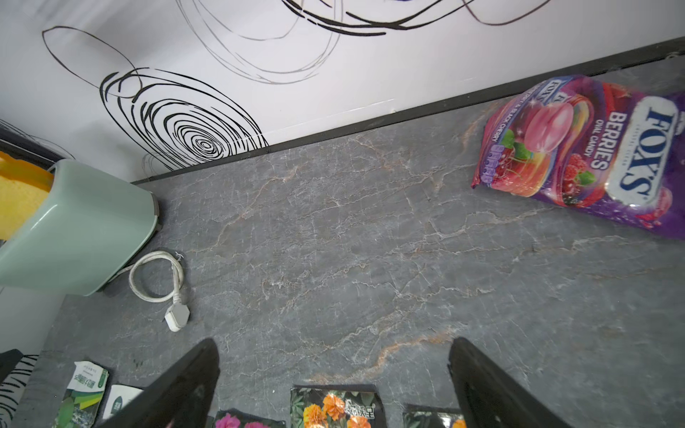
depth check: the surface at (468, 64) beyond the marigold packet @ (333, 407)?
Yes
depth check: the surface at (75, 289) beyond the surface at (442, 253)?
Yes
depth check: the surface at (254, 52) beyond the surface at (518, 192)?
Yes
